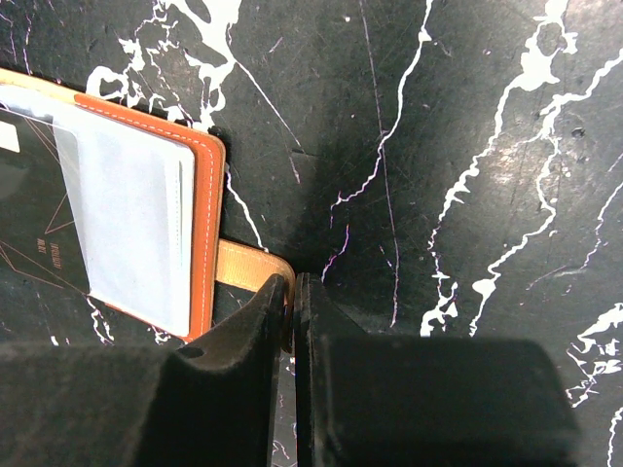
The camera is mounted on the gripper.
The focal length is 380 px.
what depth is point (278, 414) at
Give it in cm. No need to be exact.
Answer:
Roughly 21 cm.
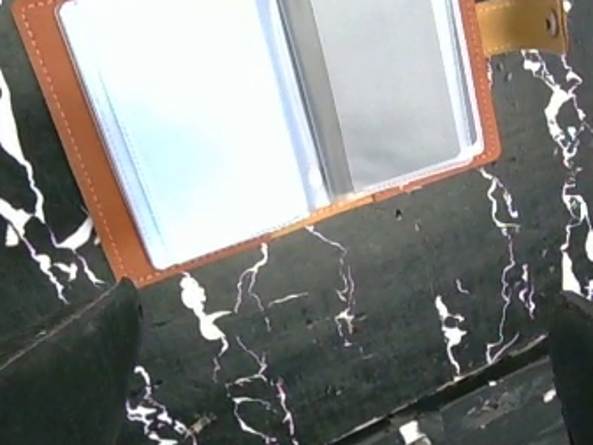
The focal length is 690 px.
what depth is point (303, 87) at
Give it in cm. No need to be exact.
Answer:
Roughly 25 cm.
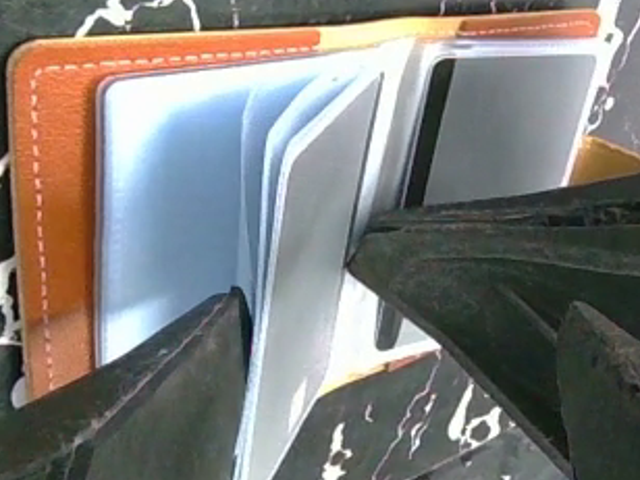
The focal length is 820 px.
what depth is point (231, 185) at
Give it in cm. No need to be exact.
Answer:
Roughly 16 cm.
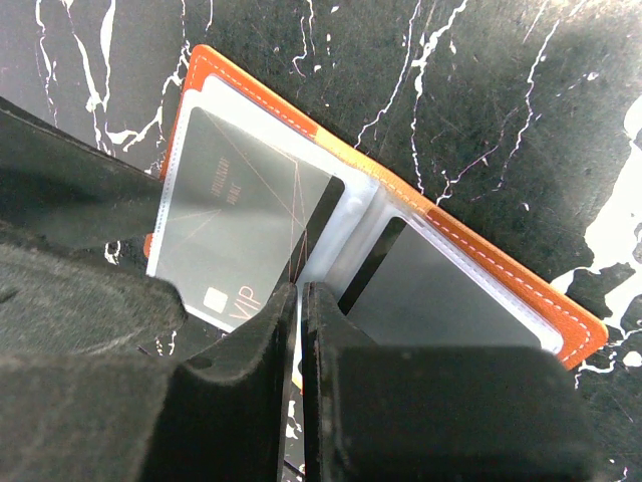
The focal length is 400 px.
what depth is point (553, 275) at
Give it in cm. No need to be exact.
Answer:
Roughly 11 cm.
